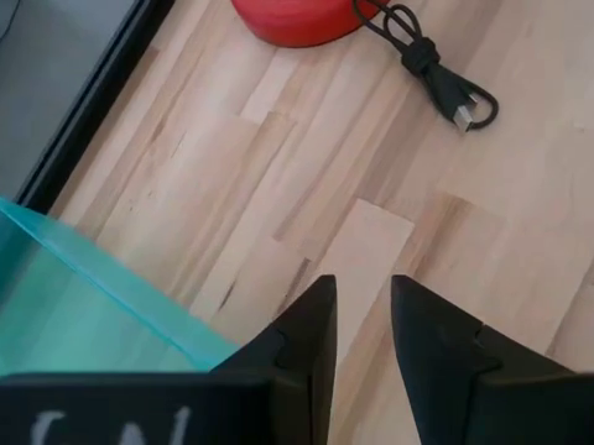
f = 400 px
Is the translucent teal plastic bin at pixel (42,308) beyond where the jaws end up after a 10 inches advance along their pointing direction? Yes or no?
Answer:
no
how to center the jaws on the translucent teal plastic bin? left or right, up or down, how much
Report lengths in inches.
Answer:
9.7 left, 4.7 down
